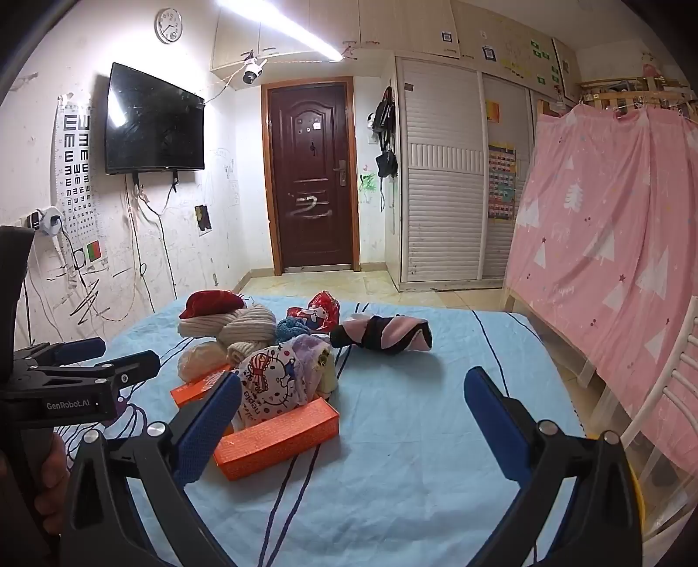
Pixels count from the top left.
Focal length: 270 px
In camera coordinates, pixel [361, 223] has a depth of 2.62 metres.
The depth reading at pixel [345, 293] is 2.28 metres.
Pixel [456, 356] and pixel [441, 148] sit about 2.04 metres from each other.
